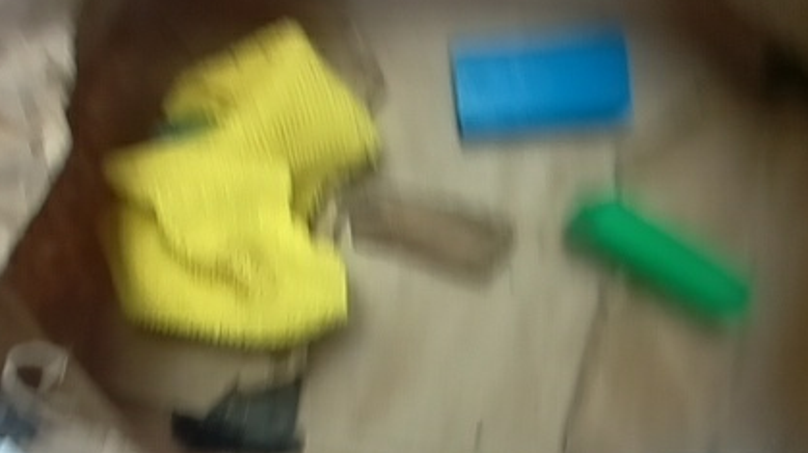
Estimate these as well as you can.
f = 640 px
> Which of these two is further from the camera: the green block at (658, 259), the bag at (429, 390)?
The bag.
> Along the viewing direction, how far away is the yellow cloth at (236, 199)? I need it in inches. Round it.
About 7in.
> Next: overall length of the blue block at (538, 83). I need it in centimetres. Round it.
About 6cm.
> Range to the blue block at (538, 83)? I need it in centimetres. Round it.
About 22cm.
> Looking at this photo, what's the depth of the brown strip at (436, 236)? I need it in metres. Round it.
About 0.23m.
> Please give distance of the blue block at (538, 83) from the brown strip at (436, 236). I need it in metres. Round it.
About 0.06m.
